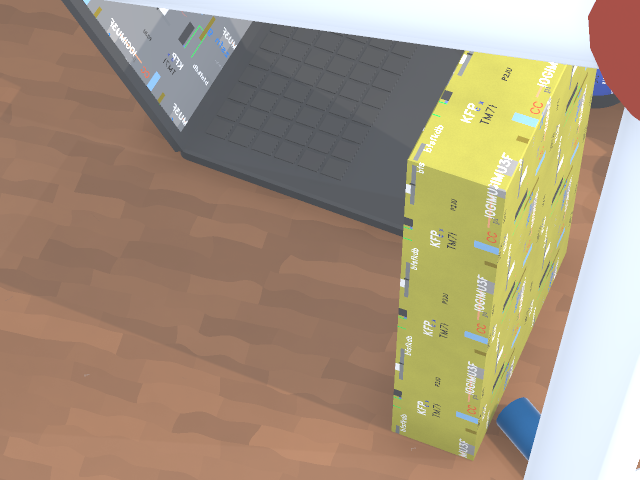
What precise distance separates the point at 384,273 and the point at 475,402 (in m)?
0.180

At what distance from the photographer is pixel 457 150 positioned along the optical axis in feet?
3.782

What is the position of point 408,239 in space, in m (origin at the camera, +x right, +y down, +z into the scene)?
(0.053, 0.000, 1.206)

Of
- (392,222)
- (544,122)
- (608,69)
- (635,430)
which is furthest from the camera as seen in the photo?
(392,222)

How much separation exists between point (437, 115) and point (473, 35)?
1.299 feet

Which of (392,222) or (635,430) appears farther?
(392,222)

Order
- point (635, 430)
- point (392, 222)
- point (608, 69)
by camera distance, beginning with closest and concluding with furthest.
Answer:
point (608, 69)
point (635, 430)
point (392, 222)

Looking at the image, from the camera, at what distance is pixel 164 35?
1507 millimetres

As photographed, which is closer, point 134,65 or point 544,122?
point 544,122

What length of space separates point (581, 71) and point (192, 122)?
373 mm

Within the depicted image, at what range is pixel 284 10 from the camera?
2.728 feet

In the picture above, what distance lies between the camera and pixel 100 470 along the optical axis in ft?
4.464

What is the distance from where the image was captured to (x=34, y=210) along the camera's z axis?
1495 millimetres

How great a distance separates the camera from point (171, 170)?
1518 millimetres

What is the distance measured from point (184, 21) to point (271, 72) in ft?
0.271

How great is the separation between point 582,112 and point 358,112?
0.260 metres

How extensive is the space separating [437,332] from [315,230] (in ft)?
0.784

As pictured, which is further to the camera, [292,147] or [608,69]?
[292,147]

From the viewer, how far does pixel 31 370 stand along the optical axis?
1409 mm

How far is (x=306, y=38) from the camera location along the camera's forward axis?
158.2cm

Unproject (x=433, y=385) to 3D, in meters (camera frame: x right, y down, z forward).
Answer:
(0.074, 0.094, 1.315)

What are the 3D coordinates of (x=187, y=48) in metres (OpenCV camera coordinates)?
(-0.100, -0.144, 1.525)

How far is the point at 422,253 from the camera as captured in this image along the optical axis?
1.211 m
